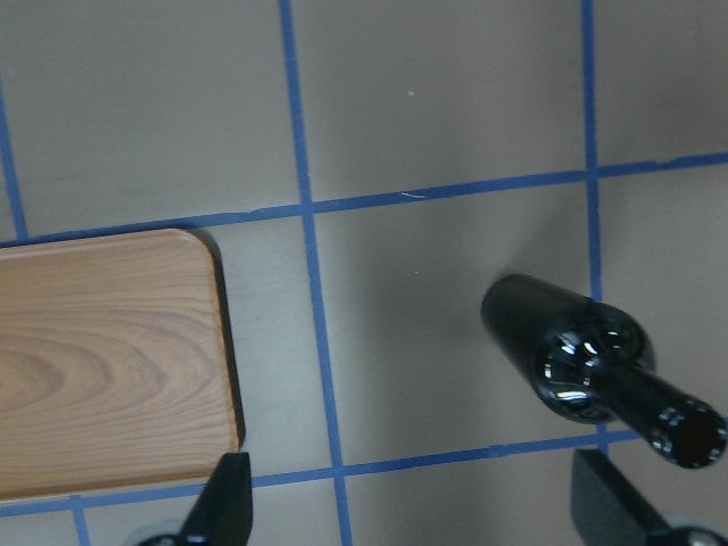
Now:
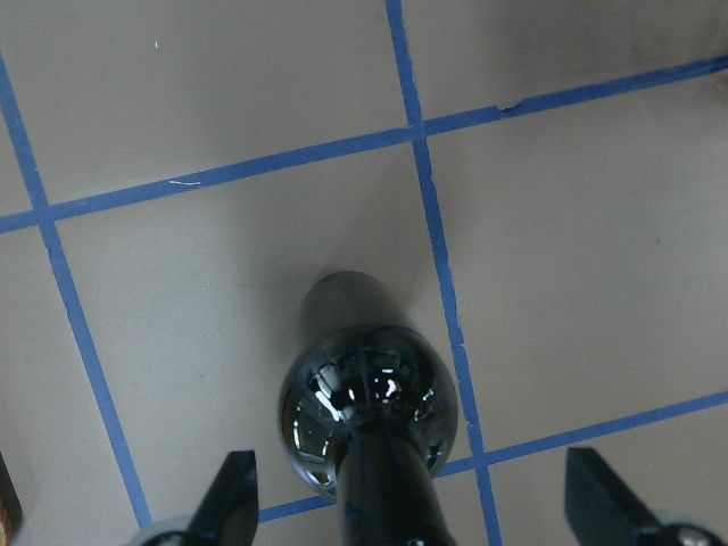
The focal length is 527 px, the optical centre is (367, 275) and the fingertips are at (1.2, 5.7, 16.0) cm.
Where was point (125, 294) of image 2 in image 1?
[354, 273]
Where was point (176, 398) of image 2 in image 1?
[376, 359]
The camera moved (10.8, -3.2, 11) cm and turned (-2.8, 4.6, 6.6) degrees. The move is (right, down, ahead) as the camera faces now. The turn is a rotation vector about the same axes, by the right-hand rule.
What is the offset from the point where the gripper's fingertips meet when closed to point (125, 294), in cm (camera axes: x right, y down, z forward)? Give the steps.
Match in image 1: (354, 273)
Lens distortion: small
Without the rotation = (354, 273) rotated by (2.8, -4.6, -6.6) degrees = (310, 251)
Parallax in x = 310 − 125 = 185 px
Pixels from centre = 310 − 367 = -57 px
Depth = (focal length × move right − pixels from centre × move ahead) ÷ parallax = (527 × 10.8 − (-57) × 11) ÷ 185 = (5691.6 − (-627)) ÷ 185 = 6318.6 ÷ 185 = 34.2 cm
Right of the camera = (x − centre x) × depth ÷ focal length = (125 − 367) × 34.2 ÷ 527 = -15.7 cm
Down from the camera = (y − centre y) × depth ÷ focal length = (294 − 275) × 34.2 ÷ 527 = 1.2 cm
Offset = (right, down, depth) − fingertips = (-15.7, 1.2, 34.2) − (1.2, 5.7, 16.0) = (-16.9, -4.5, 18.2) cm
Between the fingers? no
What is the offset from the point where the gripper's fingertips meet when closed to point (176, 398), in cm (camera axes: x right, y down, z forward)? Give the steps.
Match in image 1: (376, 359)
Lens distortion: small
Without the rotation = (376, 359) rotated by (2.8, -4.6, -6.6) degrees = (342, 334)
Parallax in x = 342 − 176 = 166 px
Pixels from centre = 342 − 367 = -25 px
Depth = (focal length × move right − pixels from centre × move ahead) ÷ parallax = (527 × 10.8 − (-25) × 11) ÷ 166 = (5691.6 − (-275)) ÷ 166 = 5966.6 ÷ 166 = 35.9 cm
Right of the camera = (x − centre x) × depth ÷ focal length = (176 − 367) × 35.9 ÷ 527 = -13.0 cm
Down from the camera = (y − centre y) × depth ÷ focal length = (398 − 275) × 35.9 ÷ 527 = 8.4 cm
Offset = (right, down, depth) − fingertips = (-13.0, 8.4, 35.9) − (1.2, 5.7, 16.0) = (-14.2, 2.7, 19.9) cm
Between the fingers? no
